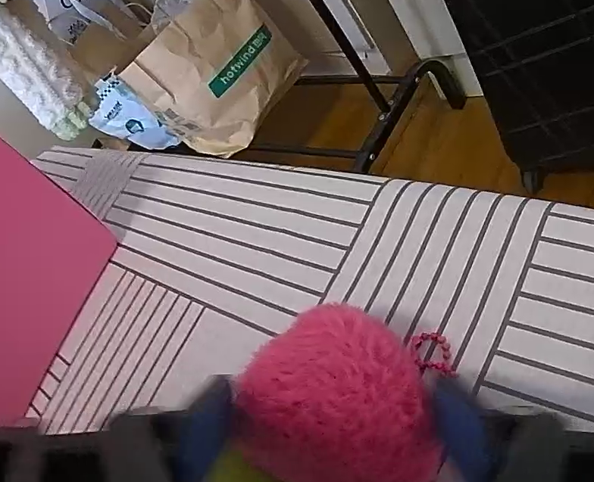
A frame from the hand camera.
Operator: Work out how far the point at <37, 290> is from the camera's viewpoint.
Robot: roughly 273 millimetres
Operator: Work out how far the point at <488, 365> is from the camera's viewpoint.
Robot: roughly 162 millimetres
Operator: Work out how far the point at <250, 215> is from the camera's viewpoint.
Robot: roughly 259 millimetres
